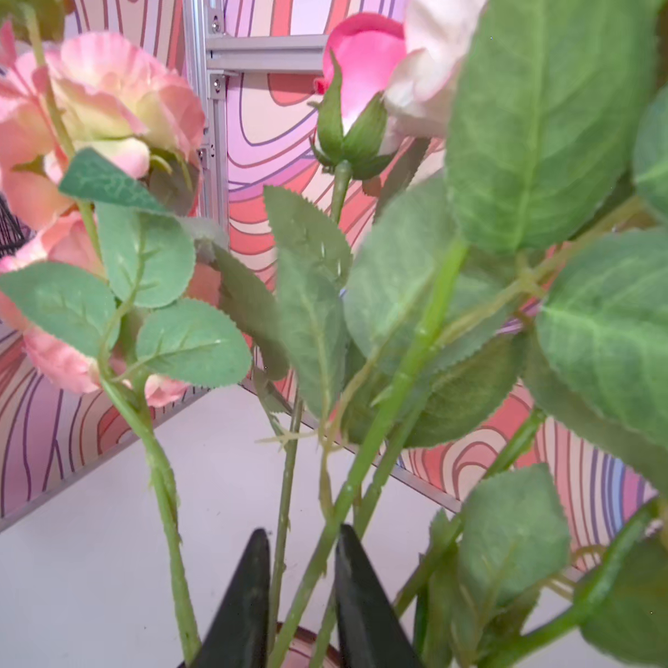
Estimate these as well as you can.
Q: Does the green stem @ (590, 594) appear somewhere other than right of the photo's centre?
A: no
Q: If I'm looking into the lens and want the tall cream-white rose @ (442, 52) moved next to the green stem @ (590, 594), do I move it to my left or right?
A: left
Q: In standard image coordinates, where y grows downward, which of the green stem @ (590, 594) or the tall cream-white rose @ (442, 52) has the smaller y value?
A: the tall cream-white rose
